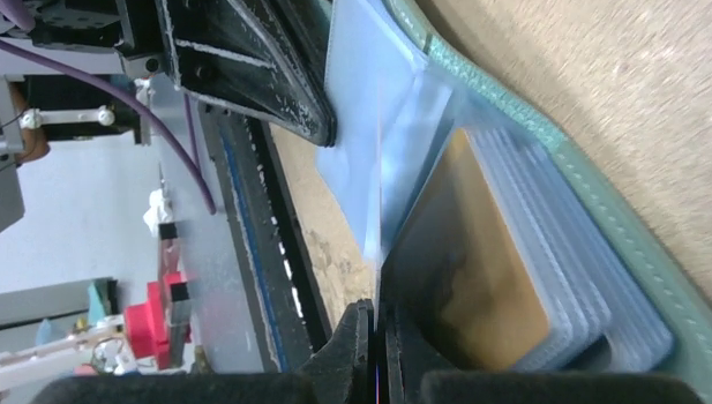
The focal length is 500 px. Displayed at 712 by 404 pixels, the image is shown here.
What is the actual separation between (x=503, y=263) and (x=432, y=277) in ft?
0.118

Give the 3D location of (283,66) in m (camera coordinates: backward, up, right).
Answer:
(-0.198, 0.053, -0.028)

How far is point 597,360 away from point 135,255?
3.110 metres

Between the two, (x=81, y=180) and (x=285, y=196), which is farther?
(x=81, y=180)

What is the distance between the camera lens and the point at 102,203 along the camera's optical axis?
2.985 m

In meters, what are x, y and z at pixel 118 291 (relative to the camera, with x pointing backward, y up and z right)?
(-2.814, -0.491, -1.300)

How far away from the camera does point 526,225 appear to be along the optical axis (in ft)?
0.343

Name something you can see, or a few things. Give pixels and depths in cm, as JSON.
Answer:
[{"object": "holder", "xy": [593, 233], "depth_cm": 10.1}]

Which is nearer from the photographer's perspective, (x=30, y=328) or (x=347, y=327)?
(x=347, y=327)

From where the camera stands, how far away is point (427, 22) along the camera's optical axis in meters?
0.140

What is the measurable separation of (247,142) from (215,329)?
12.16 inches

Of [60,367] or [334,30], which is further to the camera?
[60,367]

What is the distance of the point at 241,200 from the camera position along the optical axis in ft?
1.308

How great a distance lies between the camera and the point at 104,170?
120.90 inches

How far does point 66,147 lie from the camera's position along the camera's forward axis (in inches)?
120.50

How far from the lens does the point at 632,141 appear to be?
9.6 centimetres

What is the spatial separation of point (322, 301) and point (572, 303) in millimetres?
200

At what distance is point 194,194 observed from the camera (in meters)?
0.611
